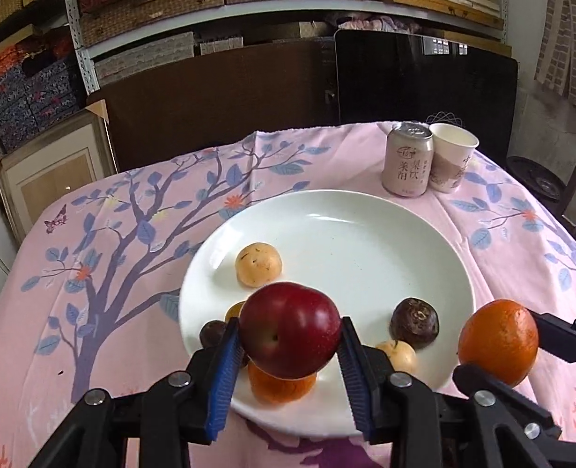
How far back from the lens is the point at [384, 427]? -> 6.0cm
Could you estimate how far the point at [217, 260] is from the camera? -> 27.8cm
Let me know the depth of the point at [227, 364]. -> 8.9cm
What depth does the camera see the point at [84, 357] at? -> 22.0cm
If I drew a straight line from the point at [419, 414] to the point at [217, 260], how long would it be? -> 24.4cm
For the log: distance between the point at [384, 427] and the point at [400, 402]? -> 0.9cm
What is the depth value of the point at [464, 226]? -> 31.3cm
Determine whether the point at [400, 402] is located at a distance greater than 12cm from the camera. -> no
